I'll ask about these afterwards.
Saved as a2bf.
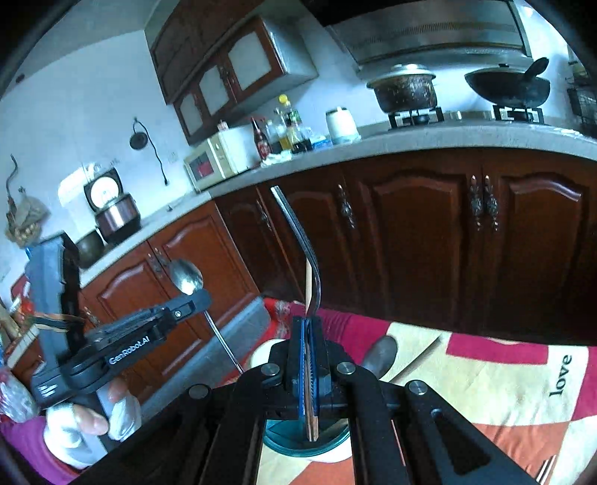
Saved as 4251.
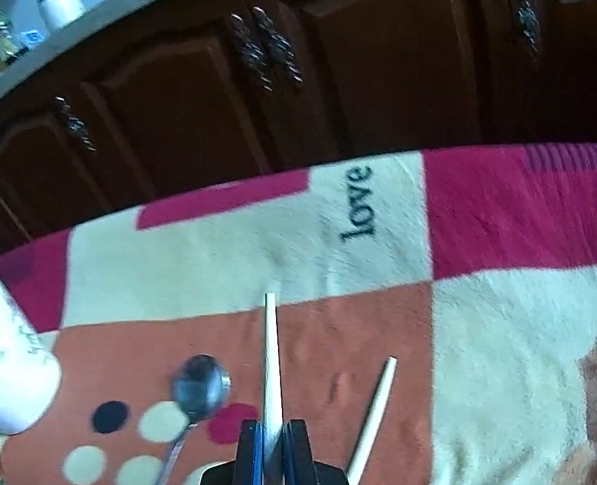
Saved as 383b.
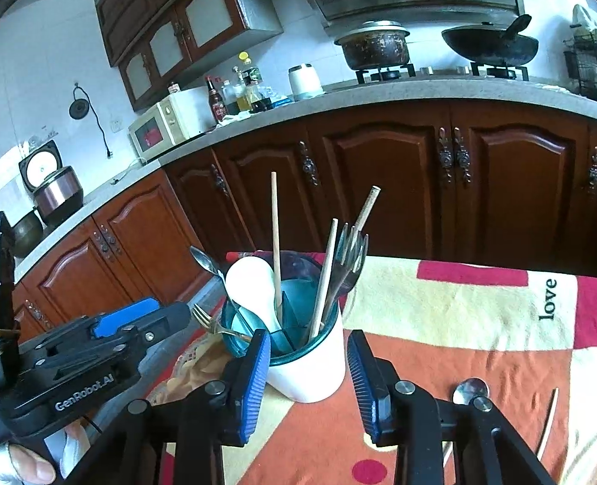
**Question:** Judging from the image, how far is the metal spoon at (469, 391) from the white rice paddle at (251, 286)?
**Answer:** As the crow flies, the metal spoon at (469, 391) to the white rice paddle at (251, 286) is 26.6cm.

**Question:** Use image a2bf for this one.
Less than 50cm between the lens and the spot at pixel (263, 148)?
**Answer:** No

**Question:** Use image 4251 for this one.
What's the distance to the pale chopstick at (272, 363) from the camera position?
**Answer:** The range from the camera to the pale chopstick at (272, 363) is 15.0cm.

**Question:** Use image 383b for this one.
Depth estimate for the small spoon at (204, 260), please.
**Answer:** As far as I can tell, the small spoon at (204, 260) is 25.1cm from the camera.

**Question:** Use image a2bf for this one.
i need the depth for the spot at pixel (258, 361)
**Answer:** The camera depth at the spot at pixel (258, 361) is 21.7cm.

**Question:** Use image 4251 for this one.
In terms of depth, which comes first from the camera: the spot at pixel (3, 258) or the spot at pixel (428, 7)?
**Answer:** Looking at the spot at pixel (3, 258) and the spot at pixel (428, 7), what sits nearer the lens is the spot at pixel (3, 258).

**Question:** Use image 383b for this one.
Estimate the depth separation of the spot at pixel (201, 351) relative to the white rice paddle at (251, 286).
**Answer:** Subtracting the depth of the white rice paddle at (251, 286) from that of the spot at pixel (201, 351) gives 11.5cm.

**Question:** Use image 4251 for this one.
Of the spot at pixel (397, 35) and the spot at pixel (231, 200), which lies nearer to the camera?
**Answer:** Of the spot at pixel (397, 35) and the spot at pixel (231, 200), the camera is closer to the spot at pixel (231, 200).

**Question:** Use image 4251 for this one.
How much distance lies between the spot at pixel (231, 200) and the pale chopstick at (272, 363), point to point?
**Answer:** The distance separating the spot at pixel (231, 200) and the pale chopstick at (272, 363) is roughly 19.6cm.

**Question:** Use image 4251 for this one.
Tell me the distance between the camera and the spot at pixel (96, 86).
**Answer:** The camera sees the spot at pixel (96, 86) at a depth of 67.6cm.

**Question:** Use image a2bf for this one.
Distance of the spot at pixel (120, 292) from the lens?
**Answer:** Looking through the camera, the spot at pixel (120, 292) is about 83.0cm away.

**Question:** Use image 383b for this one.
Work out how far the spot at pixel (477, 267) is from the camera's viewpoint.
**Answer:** Looking through the camera, the spot at pixel (477, 267) is about 28.9cm away.

